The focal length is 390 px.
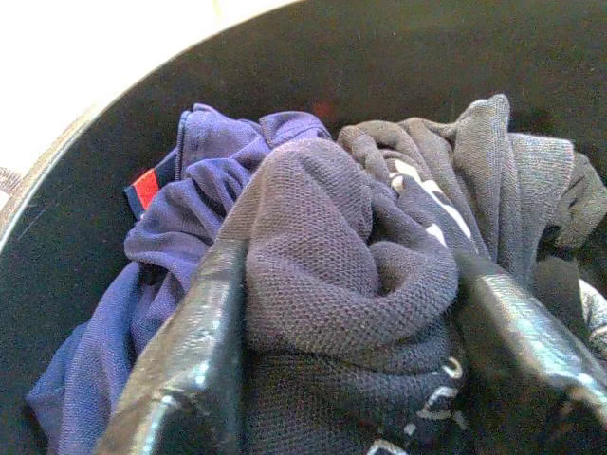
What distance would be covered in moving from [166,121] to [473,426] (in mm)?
187

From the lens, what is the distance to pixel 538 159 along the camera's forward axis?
0.506ft

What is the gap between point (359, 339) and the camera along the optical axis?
0.07 metres

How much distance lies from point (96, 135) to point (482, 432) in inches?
7.04

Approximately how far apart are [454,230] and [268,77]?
15.3 cm

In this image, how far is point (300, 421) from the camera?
0.07m

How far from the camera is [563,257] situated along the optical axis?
17.2 cm

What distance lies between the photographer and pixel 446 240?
112 millimetres

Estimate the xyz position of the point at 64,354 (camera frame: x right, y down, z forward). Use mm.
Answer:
(-97, 51, 153)

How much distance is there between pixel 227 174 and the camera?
0.547 ft

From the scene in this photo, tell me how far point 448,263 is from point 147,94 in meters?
0.17

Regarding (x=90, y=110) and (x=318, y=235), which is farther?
(x=90, y=110)

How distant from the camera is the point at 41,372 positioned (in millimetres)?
148

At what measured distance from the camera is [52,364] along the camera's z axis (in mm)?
150

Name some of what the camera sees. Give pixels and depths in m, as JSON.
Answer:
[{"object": "blue-violet shirt", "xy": [179, 236], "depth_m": 0.162}, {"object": "bunched dark purple garment", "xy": [331, 264], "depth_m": 0.077}]

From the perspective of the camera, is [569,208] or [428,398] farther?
[569,208]

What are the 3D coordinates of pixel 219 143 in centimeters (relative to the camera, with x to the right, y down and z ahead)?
(-4.4, -4.1, 19.0)

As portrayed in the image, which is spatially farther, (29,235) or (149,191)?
(149,191)
